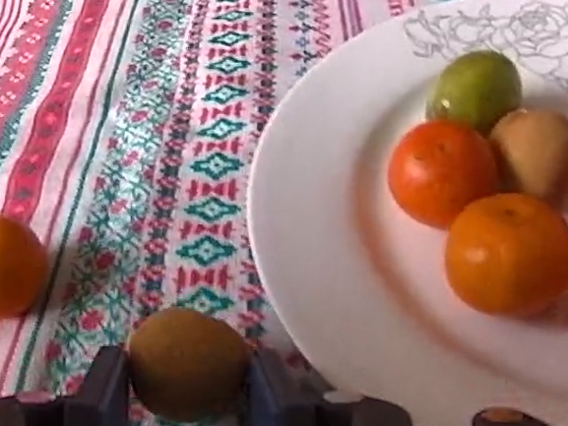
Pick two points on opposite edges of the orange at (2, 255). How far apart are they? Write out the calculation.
True size: about 3.2 cm
Edges: (1, 321), (4, 216)
Apparent size = sqrt((4 - 1)^2 + (321 - 216)^2) = 105 px
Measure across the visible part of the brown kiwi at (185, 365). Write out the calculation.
True size: about 2.2 cm
Edges: (174, 421), (197, 311)
Apparent size = sqrt((197 - 174)^2 + (421 - 311)^2) = 112 px
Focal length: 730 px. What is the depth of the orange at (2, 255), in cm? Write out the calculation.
Depth = focal length * true size / apparent size = 730 * 3.2 / 105 = 22.2 cm
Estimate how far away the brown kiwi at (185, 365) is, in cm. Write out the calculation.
Depth = focal length * true size / apparent size = 730 * 2.2 / 112 = 14.3 cm
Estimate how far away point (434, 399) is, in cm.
15.6
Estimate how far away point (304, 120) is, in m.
0.238
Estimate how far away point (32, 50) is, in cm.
33.8
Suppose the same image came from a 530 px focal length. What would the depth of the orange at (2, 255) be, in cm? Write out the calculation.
Depth = focal length * true size / apparent size = 530 * 3.2 / 105 = 16.2 cm
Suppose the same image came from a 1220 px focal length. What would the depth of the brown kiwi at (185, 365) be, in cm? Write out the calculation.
Depth = focal length * true size / apparent size = 1220 * 2.2 / 112 = 24.0 cm
